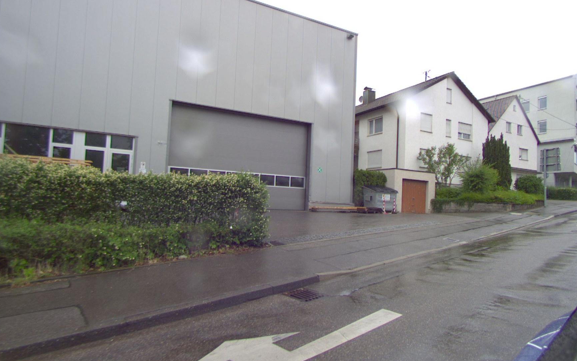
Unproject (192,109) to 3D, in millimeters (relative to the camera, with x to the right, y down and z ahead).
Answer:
(-4905, -3491, 16642)

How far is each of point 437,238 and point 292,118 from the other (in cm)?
1111

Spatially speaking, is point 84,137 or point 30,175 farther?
point 84,137

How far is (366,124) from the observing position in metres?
29.3

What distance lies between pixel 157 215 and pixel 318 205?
43.4 ft

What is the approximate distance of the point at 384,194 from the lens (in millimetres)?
19945

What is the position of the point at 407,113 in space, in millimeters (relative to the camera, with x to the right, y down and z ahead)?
(8973, -4836, 25382)

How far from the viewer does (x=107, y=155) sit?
14.5 m

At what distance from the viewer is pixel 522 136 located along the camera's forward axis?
40.2 metres

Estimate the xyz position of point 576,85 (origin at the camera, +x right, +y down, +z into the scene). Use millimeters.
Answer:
(37986, -12027, 45381)

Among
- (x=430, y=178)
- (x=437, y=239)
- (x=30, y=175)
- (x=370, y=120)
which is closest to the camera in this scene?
(x=30, y=175)

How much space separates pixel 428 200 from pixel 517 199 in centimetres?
495

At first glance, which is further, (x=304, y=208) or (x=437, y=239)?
(x=304, y=208)

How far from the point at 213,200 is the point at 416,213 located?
14816 mm

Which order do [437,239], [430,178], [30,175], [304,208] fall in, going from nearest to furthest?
[30,175]
[437,239]
[304,208]
[430,178]

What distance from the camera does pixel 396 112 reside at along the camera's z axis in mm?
26323

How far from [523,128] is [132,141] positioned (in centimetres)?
4393

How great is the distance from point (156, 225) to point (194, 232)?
0.74m

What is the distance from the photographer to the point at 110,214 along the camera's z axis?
20.1ft

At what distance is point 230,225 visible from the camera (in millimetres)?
7016

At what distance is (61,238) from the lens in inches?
197

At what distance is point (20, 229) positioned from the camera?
475 cm
